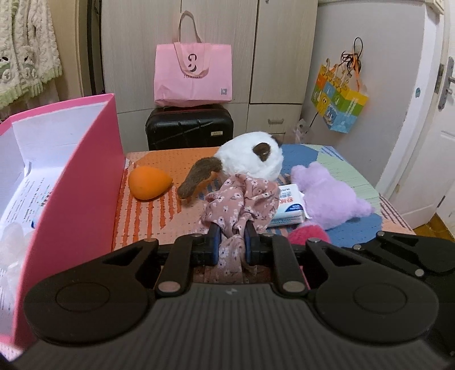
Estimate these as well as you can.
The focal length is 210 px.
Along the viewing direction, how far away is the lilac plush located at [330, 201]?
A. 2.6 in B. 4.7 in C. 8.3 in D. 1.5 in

C. 8.3 in

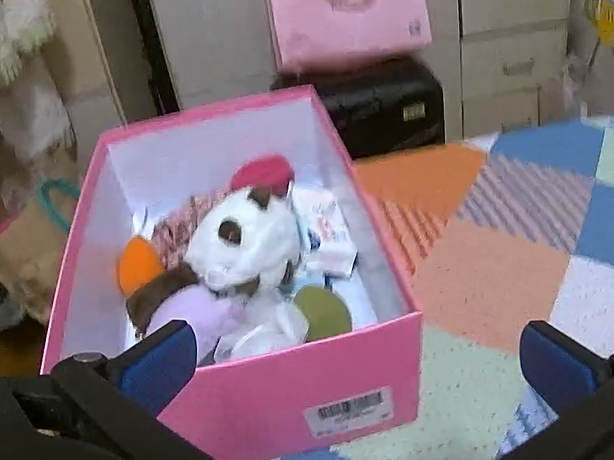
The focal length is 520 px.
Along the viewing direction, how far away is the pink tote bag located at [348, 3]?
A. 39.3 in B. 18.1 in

A. 39.3 in

